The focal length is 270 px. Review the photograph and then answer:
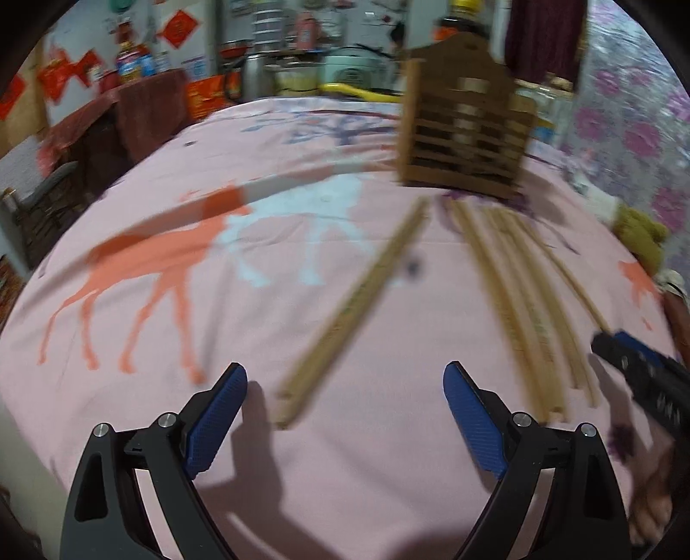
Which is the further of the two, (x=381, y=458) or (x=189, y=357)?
(x=189, y=357)

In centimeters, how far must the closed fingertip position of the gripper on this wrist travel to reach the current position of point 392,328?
3.4

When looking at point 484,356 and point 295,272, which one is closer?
point 484,356

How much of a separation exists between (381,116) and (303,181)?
13.85 inches

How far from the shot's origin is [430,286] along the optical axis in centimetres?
17.0

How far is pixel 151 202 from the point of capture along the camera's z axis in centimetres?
22.3

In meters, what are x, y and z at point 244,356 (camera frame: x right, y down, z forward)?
(-0.053, 0.033, 0.129)

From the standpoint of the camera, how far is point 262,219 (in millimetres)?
205

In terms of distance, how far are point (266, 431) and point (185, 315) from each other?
8.7 cm

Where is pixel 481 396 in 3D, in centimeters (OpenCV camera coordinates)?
(4.9, 3.7, 8.1)

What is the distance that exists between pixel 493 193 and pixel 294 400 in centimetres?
29.0

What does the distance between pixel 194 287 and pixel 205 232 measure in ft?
0.195

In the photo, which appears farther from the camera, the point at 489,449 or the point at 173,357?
the point at 173,357

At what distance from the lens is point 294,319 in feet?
0.482

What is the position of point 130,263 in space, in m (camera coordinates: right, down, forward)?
(-0.178, -0.024, 0.164)

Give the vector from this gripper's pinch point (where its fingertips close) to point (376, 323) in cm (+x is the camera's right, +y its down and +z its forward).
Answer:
(1.7, -1.8, 1.9)

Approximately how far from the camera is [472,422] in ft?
0.267

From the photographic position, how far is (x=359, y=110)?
1.561 ft

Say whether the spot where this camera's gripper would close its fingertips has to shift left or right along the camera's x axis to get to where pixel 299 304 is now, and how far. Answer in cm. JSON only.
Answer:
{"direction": "left", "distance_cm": 2.8}

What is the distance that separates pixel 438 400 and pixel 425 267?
3.76 inches

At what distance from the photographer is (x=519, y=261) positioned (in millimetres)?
194

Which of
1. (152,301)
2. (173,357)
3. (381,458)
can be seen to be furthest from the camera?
(152,301)

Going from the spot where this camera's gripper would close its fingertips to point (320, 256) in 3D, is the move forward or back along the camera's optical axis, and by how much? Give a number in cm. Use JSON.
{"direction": "forward", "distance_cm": 5.0}

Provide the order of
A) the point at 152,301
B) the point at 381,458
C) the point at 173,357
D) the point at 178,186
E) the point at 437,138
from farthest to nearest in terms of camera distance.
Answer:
the point at 178,186 > the point at 437,138 > the point at 152,301 > the point at 173,357 > the point at 381,458

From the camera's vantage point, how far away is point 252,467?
0.307 feet

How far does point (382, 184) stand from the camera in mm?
252

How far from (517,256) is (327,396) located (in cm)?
19.6
